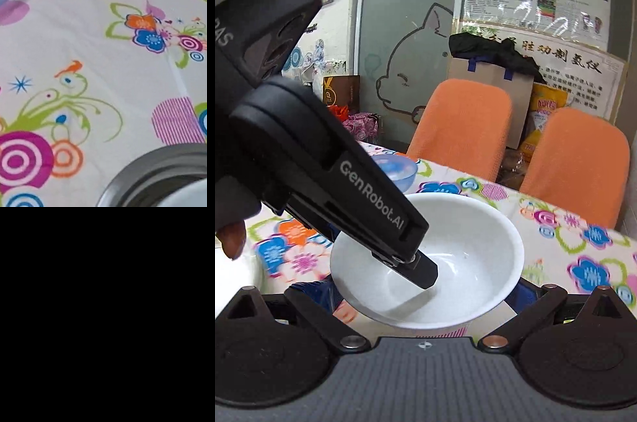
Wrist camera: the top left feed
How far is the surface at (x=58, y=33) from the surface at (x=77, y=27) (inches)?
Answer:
0.9in
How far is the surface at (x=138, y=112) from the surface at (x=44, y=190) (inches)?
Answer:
4.0in
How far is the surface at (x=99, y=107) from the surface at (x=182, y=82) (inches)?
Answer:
3.5in
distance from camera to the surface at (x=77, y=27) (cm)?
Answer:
31.3cm
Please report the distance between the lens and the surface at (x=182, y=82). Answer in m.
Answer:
0.278m
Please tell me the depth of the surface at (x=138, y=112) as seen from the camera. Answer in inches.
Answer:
9.7in
